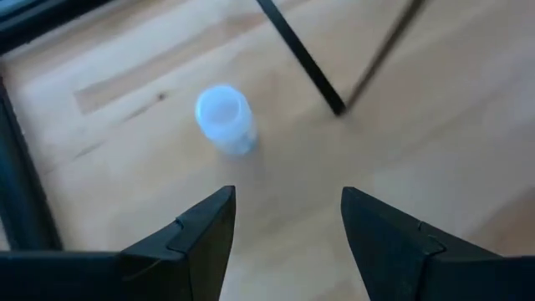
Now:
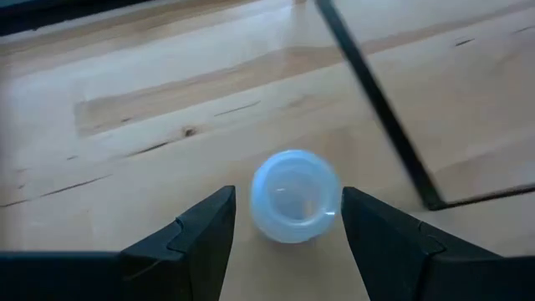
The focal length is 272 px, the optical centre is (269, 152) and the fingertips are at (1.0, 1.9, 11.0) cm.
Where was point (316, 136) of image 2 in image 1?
[252, 81]
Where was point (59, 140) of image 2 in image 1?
[69, 120]
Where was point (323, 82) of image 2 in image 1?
[254, 40]
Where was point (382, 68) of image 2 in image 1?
[296, 21]
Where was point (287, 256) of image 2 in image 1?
[243, 166]
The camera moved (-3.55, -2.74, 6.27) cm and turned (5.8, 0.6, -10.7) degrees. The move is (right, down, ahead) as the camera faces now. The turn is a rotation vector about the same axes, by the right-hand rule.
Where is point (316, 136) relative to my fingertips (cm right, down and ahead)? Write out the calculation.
In image 1: (252, 81)
Lens distortion: small
Without the rotation = (252, 81) rotated by (-5.8, -0.6, 10.7) degrees = (260, 107)
Disparity in x = 260 - 316 = -56 px
Pixels from centre = 260 - 269 = -9 px
Depth = (focal length * move right - pixels from centre * move ahead) / disparity = (272 * (-3.55) - (-9) * 6.27) / (-56) = (-965.6 - (-56.43)) / (-56) = -909.17 / (-56) = 16.2 cm
Right of the camera = (x - centre x) * depth / focal length = (316 - 269) * 16.2 / 272 = 2.8 cm
Down from the camera = (y - centre y) * depth / focal length = (136 - 152) * 16.2 / 272 = -1.0 cm
Offset = (right, down, depth) - fingertips = (2.8, -1.0, 16.2) - (1.0, 1.9, 11.0) = (1.8, -2.9, 5.2) cm
Would closing now pinch that exact spot? no
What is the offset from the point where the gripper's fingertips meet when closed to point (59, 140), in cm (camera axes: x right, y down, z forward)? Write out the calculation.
In image 1: (69, 120)
Lens distortion: small
Without the rotation = (69, 120) rotated by (-5.8, -0.6, 10.7) degrees = (74, 111)
Disparity in y = 111 - 140 = -29 px
Pixels from centre = 111 - 152 = -41 px
Depth = (focal length * move down - pixels from centre * move ahead) / disparity = (272 * (-2.74) - (-41) * 6.27) / (-29) = (-745.28 - (-257.07)) / (-29) = -488.21 / (-29) = 16.8 cm
Right of the camera ≈ -13.2 cm
Down from the camera ≈ -0.8 cm
Offset = (right, down, depth) - fingertips = (-13.2, -0.8, 16.8) - (1.0, 1.9, 11.0) = (-14.2, -2.7, 5.8) cm
Would closing now pinch that exact spot? no
